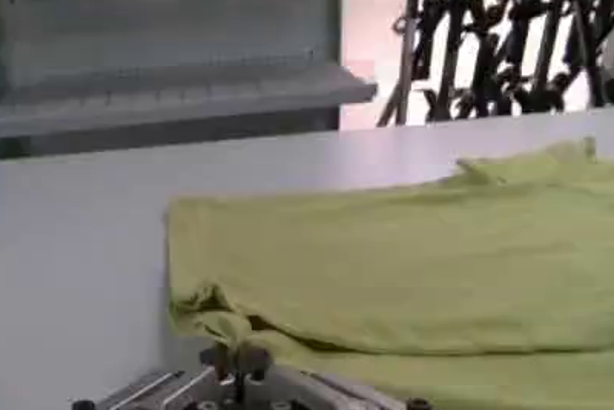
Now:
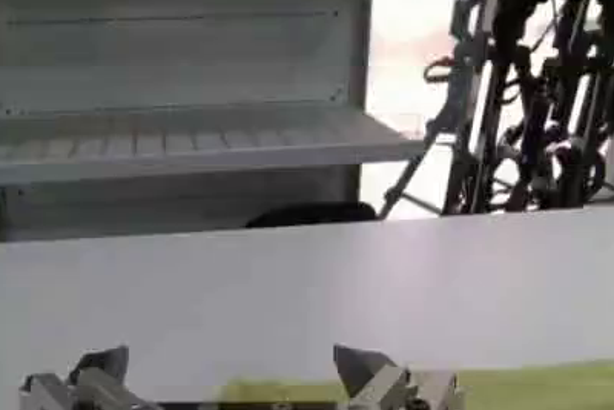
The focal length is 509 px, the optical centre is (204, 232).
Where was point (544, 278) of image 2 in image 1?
[385, 162]
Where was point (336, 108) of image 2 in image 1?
[314, 61]
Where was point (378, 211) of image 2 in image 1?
hidden
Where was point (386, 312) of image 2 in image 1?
[267, 183]
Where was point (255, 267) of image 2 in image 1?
[191, 165]
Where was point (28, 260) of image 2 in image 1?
[40, 168]
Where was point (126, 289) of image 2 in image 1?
[103, 179]
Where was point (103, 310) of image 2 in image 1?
[86, 190]
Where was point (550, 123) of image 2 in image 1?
[505, 66]
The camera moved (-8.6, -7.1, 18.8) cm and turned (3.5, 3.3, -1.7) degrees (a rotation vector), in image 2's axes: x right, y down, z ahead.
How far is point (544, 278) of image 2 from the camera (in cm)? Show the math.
In image 1: (385, 162)
Lens distortion: small
With the camera's turn undone = (385, 162) rotated by (-3.5, -3.3, 1.7) degrees = (353, 199)
Parallax in x = 353 - 544 = -191 px
Pixels from centre = 353 - 204 = 149 px
Depth = (focal length · move right - pixels from centre · move ahead) / parallax = (509 · (-8.6) - 149 · 18.8) / (-191) = (-4377.4 - 2801.2) / (-191) = -7178.6 / (-191) = 37.6 cm
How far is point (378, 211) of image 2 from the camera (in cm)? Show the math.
In image 1: hidden, so can't triangulate
Estimated depth ≈ 143.3 cm
